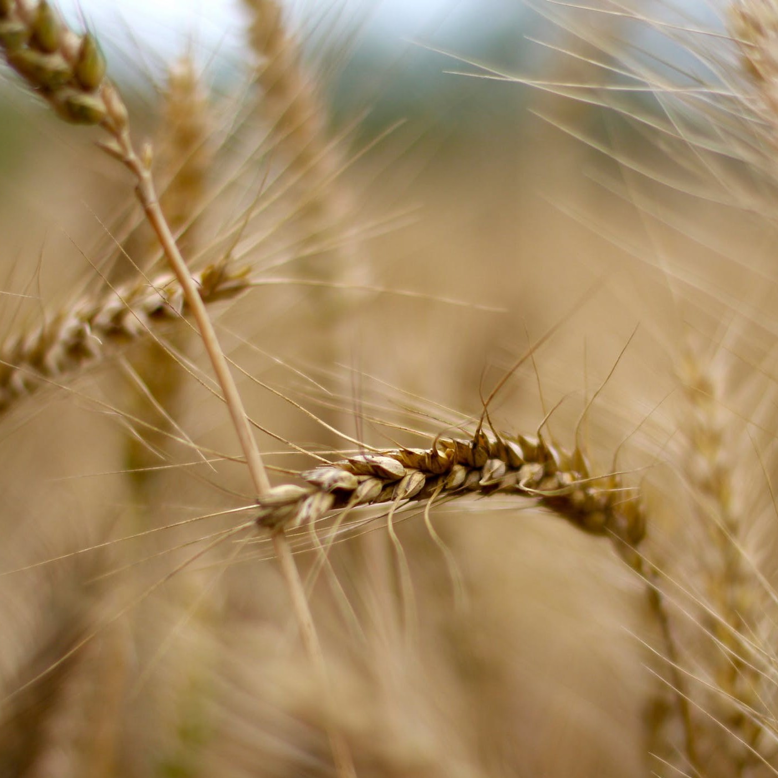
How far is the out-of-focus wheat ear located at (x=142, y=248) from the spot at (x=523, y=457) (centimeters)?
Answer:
The distance separating the out-of-focus wheat ear located at (x=142, y=248) and the spot at (x=523, y=457) is roughly 11.8 cm.
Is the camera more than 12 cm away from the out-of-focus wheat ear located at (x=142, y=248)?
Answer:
Yes
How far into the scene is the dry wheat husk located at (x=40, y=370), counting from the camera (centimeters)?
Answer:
From the lens, the dry wheat husk located at (x=40, y=370) is about 19.3 cm away.
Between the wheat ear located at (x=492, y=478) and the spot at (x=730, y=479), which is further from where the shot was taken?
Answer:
Depth comparison of the spot at (x=730, y=479) and the wheat ear located at (x=492, y=478): the farther is the spot at (x=730, y=479).
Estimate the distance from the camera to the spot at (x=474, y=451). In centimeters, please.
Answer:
The depth of the spot at (x=474, y=451) is 16.2 cm.
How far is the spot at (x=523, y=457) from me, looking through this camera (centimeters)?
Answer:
The spot at (x=523, y=457) lies at roughly 16.9 cm from the camera.
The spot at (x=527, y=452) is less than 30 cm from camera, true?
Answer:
Yes
